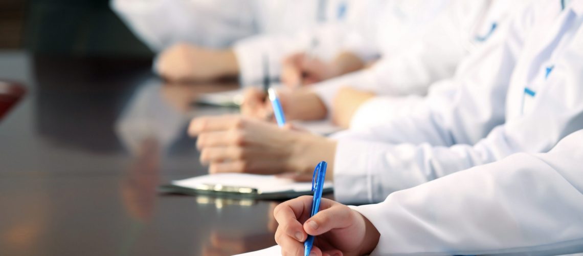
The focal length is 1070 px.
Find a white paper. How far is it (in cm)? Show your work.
Location: (249, 183)
Edge pixels: (172, 181), (332, 186)
Apparent size = sqrt((332 - 172)^2 + (186 - 181)^2) = 160 px
True size ≈ 24.1 cm
Depth = focal length * true size / apparent size = 1070 * 24.1 / 160 = 161.2 cm
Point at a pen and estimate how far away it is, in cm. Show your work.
Location: (266, 74)
Edge pixels: (266, 55), (266, 93)
Apparent size = 93 - 55 = 38 px
True size ≈ 10.5 cm
Depth = focal length * true size / apparent size = 1070 * 10.5 / 38 = 295.7 cm
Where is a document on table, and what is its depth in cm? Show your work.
Location: (243, 186)
Edge pixels: (161, 186), (332, 188)
Apparent size = sqrt((332 - 161)^2 + (188 - 186)^2) = 171 px
True size ≈ 25.2 cm
Depth = focal length * true size / apparent size = 1070 * 25.2 / 171 = 157.7 cm
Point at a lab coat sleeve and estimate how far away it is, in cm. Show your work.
Location: (284, 48)
Edge pixels: (238, 62), (351, 32)
Apparent size = sqrt((351 - 238)^2 + (62 - 32)^2) = 117 px
True size ≈ 32.7 cm
Depth = focal length * true size / apparent size = 1070 * 32.7 / 117 = 299.1 cm
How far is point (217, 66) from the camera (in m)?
2.988
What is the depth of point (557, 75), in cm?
149.2
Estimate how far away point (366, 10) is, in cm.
308.5
